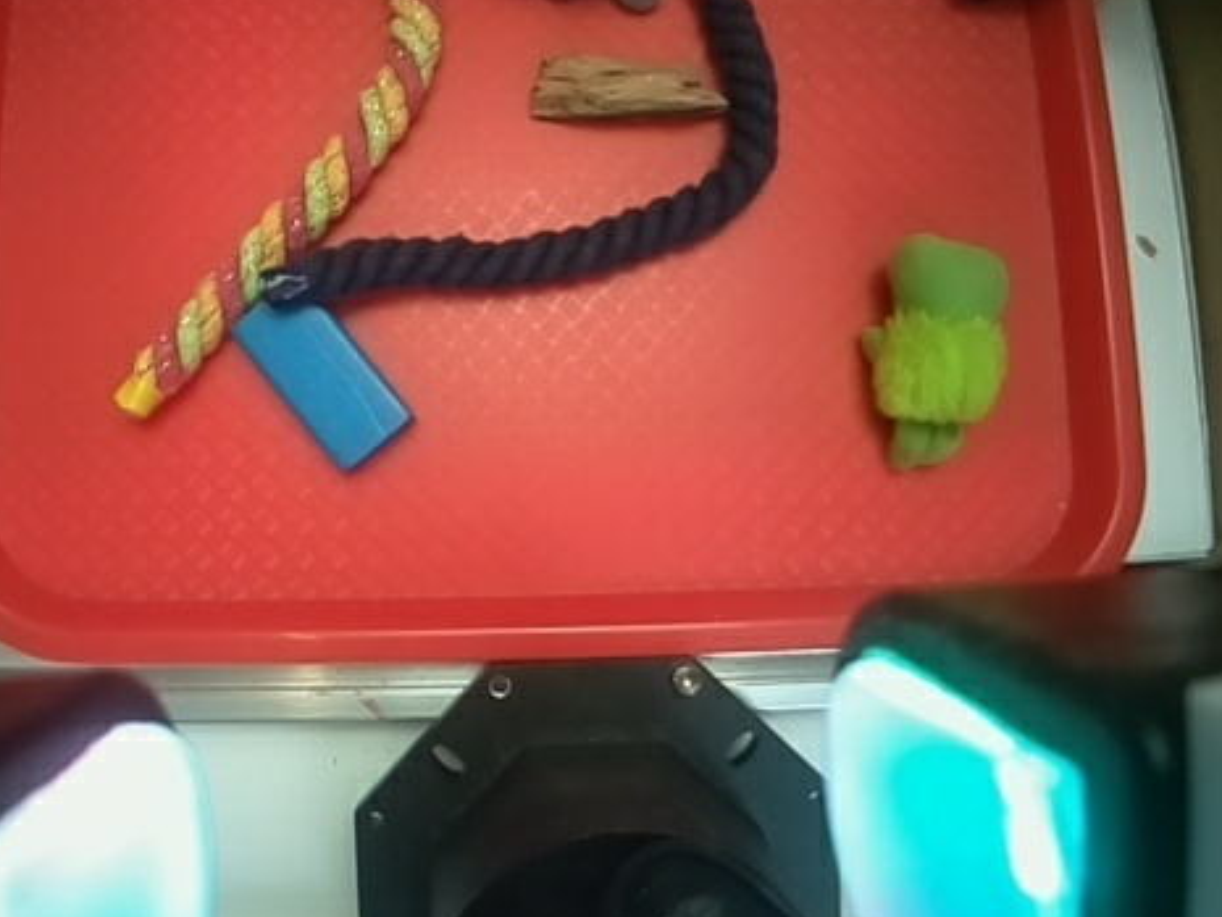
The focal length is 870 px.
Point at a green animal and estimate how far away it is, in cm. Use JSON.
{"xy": [939, 350], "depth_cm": 25.6}
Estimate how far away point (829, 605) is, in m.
0.272
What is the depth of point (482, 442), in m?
0.280
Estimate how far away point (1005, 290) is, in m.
0.261
